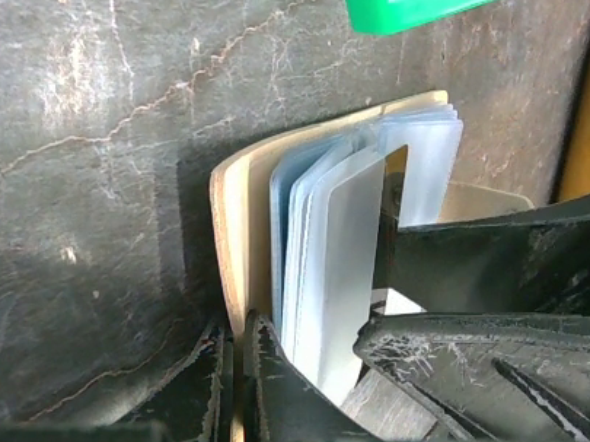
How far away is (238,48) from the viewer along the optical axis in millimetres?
132

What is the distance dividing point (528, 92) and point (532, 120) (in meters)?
0.039

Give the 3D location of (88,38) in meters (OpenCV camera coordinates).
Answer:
(-0.036, -0.031, 0.097)

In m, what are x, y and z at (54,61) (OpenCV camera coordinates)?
(-0.040, -0.026, 0.093)

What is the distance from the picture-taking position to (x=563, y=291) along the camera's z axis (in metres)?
0.205

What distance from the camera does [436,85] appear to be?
0.798ft

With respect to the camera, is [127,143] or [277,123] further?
[277,123]

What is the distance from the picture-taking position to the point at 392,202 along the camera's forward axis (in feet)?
0.616

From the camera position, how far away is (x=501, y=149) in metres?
0.362

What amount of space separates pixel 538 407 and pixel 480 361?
22mm

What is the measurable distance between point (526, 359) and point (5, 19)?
5.44 inches

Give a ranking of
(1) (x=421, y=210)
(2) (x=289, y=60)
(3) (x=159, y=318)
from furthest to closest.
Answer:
(1) (x=421, y=210), (2) (x=289, y=60), (3) (x=159, y=318)

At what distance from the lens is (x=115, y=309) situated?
0.383 feet

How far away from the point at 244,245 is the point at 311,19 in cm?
6.5

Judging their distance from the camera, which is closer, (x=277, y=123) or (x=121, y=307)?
(x=121, y=307)

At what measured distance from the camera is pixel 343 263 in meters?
0.162

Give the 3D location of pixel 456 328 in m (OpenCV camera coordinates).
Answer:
(0.041, 0.028, 0.149)

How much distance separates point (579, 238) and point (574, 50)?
1.135 feet

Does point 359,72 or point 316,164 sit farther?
point 359,72

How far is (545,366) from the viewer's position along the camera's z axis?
0.149 m

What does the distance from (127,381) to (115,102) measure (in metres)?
0.062

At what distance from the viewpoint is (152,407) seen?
0.276 ft

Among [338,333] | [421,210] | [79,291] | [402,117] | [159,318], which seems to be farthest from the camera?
[421,210]
